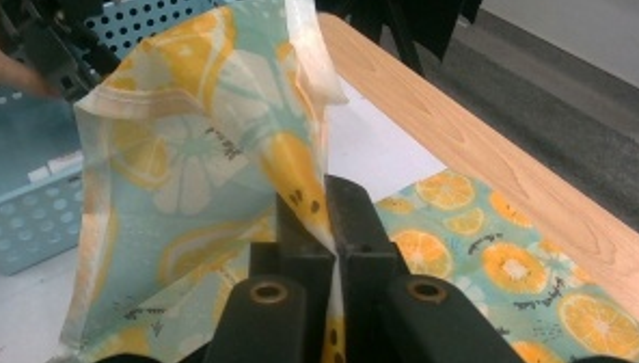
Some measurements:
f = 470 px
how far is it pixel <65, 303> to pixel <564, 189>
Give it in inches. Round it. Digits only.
17
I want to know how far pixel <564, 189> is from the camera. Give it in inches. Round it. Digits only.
18
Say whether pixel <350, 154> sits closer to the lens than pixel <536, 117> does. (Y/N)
Y
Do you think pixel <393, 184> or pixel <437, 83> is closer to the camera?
pixel <393, 184>
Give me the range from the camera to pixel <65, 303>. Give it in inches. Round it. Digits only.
13
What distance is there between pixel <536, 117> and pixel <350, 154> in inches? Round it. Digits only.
49
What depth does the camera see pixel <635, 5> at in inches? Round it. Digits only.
56
